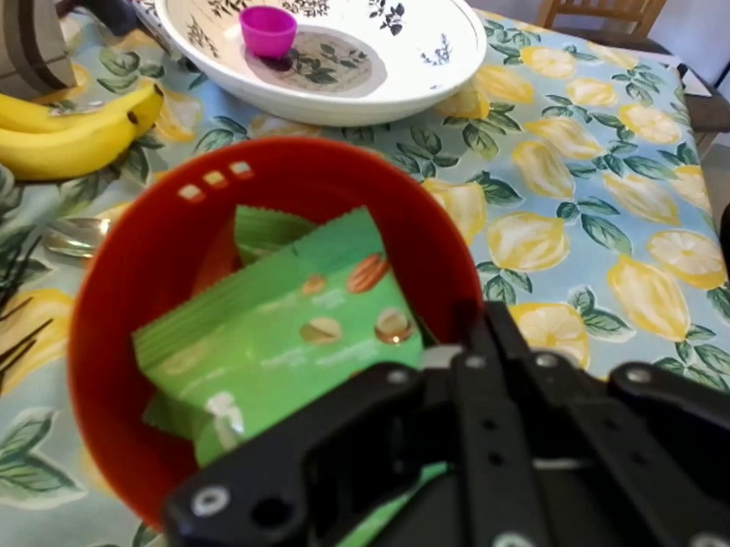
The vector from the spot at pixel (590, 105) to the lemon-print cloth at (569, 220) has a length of 22 centimeters.
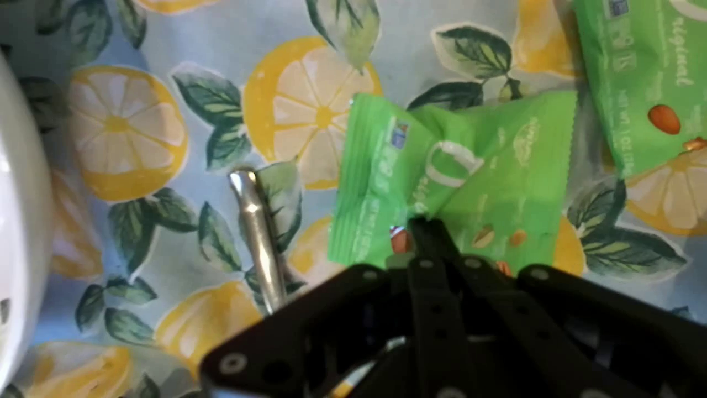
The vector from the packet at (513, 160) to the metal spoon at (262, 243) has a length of 14 centimeters.
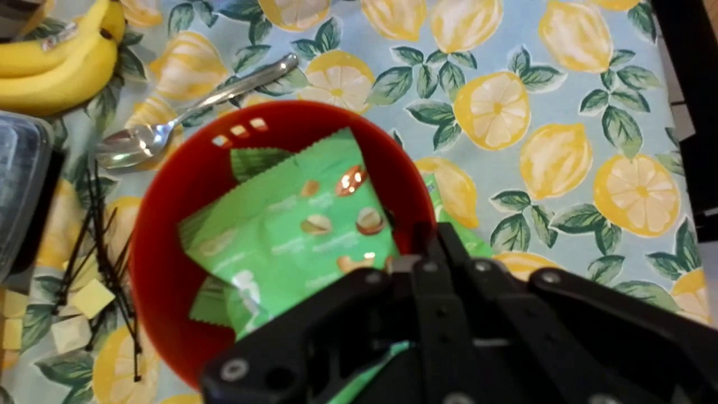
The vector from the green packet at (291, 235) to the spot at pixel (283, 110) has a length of 5 centimeters.
